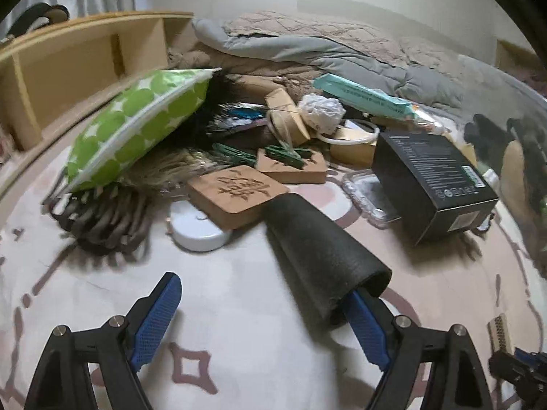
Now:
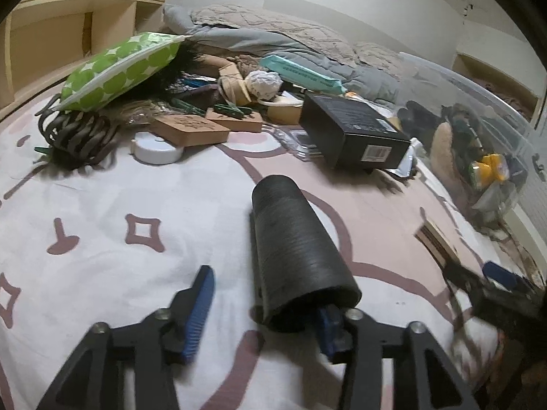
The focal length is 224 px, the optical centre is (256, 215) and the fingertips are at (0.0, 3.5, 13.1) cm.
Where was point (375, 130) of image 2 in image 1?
[466, 192]
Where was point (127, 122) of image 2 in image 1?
[159, 192]
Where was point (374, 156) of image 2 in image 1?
[461, 223]
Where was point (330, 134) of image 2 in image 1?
[414, 201]
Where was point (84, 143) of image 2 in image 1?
[106, 235]
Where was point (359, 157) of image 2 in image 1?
[446, 229]
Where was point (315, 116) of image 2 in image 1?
[392, 164]
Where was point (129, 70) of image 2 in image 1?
[145, 130]
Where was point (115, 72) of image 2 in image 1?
[126, 137]
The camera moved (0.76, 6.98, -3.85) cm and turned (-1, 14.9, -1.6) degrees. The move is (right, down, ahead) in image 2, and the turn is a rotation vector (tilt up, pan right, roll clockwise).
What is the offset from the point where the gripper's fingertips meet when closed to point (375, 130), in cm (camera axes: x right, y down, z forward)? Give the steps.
Same point in image 1: (466, 192)
Lens distortion: too large to triangulate
Estimated depth ≈ 19.2 cm
Right of the camera ≈ 12.2 cm
Down from the camera ≈ -8.7 cm
From the fingertips = (right, down, depth) − fingertips = (12.2, -8.7, 19.2) − (0.0, 3.5, 13.1) = (12.2, -12.2, 6.1) cm
Between the fingers? no
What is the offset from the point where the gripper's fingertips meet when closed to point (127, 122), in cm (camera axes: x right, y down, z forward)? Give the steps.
Same point in image 1: (159, 192)
Lens distortion: too large to triangulate
Estimated depth ≈ 18.3 cm
Right of the camera ≈ -12.9 cm
Down from the camera ≈ -9.4 cm
From the fingertips = (right, down, depth) − fingertips = (-12.9, -9.4, 18.3) − (0.0, 3.5, 13.1) = (-12.9, -12.9, 5.2) cm
Between the fingers? no
